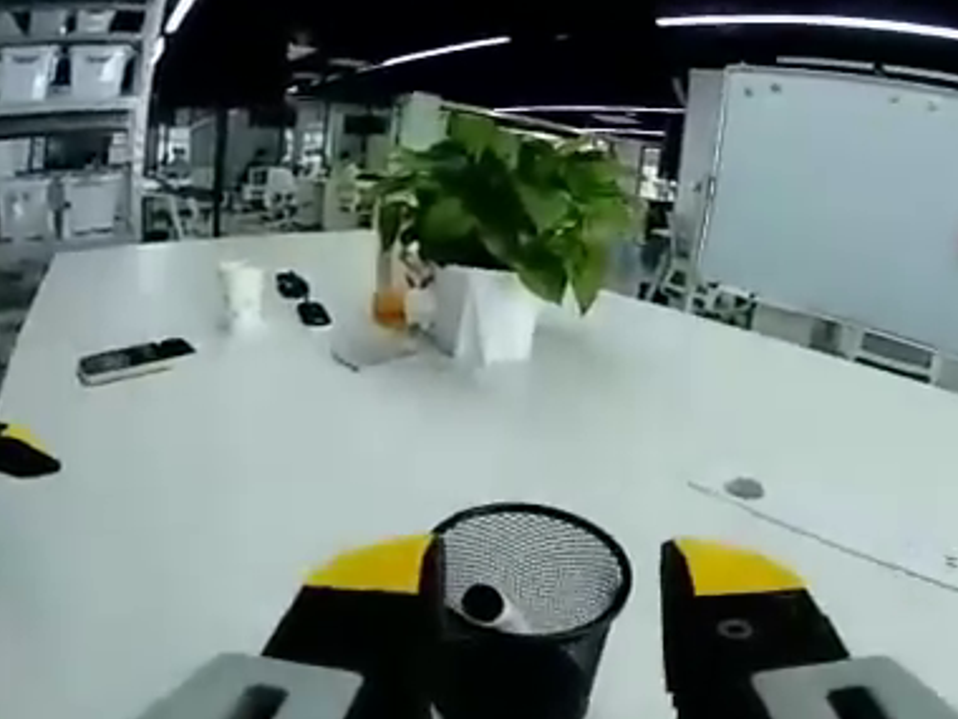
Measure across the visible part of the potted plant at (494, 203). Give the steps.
Actual size: about 25.3 cm
Endpoints: (449, 137), (562, 302)
Size in pixels = sqrt((562 - 449)^2 + (302 - 137)^2) = 200 px
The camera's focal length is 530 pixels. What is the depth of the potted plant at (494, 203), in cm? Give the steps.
Depth = focal length * actual size / size in pixels = 530 * 25.3 / 200 = 67.0 cm
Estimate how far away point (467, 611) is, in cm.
16.2
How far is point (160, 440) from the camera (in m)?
0.40
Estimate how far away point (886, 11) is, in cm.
263.1
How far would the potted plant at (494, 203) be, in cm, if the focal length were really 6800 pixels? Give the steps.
Depth = focal length * actual size / size in pixels = 6800 * 25.3 / 200 = 860.2 cm
